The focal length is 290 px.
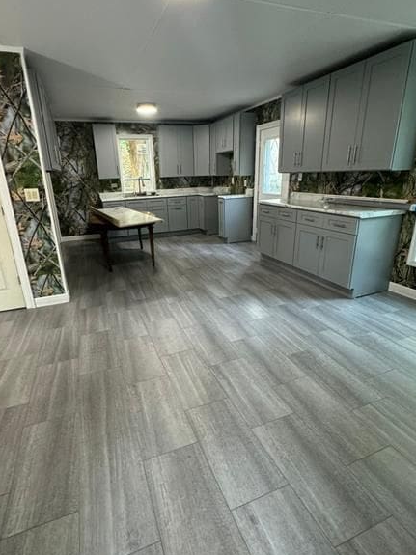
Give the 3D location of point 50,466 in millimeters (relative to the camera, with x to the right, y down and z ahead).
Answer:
(-821, 981, 1485)

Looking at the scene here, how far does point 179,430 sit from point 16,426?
38.9 inches

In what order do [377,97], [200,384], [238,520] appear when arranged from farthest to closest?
[377,97] > [200,384] > [238,520]

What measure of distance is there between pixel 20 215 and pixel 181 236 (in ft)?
13.3

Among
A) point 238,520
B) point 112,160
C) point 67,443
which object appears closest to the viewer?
point 238,520

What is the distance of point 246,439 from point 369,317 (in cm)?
200

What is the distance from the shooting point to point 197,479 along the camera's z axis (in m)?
1.44

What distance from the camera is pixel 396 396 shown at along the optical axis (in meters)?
1.99

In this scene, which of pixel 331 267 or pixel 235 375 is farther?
pixel 331 267

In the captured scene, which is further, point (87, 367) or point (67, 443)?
point (87, 367)

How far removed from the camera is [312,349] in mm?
2485

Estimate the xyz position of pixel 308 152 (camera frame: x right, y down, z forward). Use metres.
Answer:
(1.32, -1.66, 3.96)

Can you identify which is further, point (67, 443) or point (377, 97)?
point (377, 97)

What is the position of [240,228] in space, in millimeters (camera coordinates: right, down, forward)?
(643, -1002, 5985)

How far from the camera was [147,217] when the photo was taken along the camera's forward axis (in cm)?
447

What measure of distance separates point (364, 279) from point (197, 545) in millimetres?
3028

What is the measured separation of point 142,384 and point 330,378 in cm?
134

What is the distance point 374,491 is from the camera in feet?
4.64

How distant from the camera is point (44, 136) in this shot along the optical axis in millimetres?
3161

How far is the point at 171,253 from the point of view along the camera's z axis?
5.43 meters

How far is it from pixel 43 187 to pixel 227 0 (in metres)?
2.29

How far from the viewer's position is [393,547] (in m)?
1.21

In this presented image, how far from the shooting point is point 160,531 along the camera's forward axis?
1.23 m
